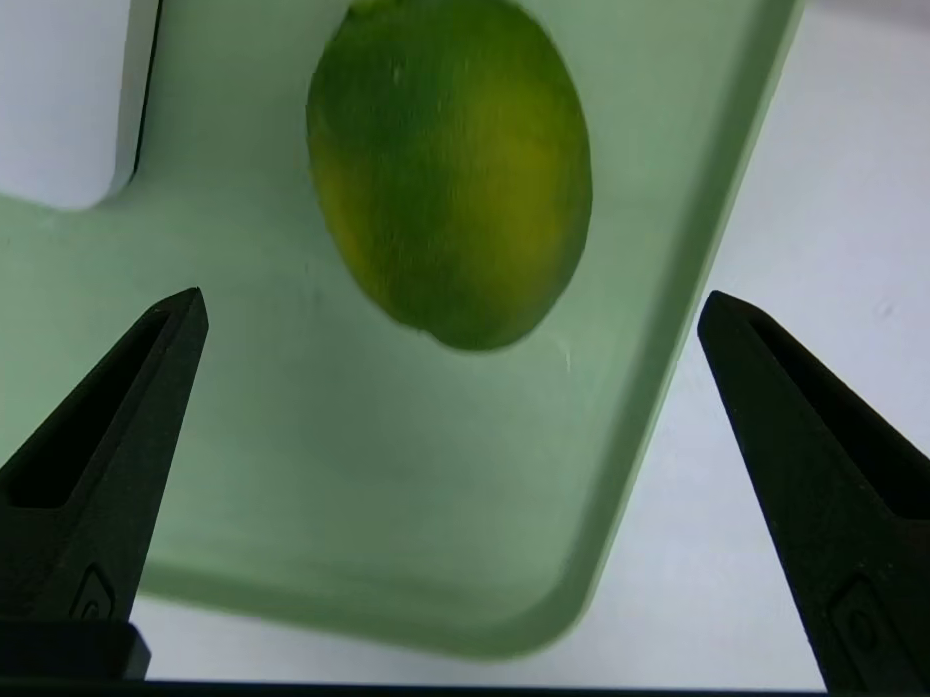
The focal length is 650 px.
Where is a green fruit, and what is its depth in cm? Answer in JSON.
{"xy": [450, 162], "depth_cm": 13.0}
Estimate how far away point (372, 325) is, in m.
0.204
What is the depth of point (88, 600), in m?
0.073
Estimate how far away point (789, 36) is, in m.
0.175
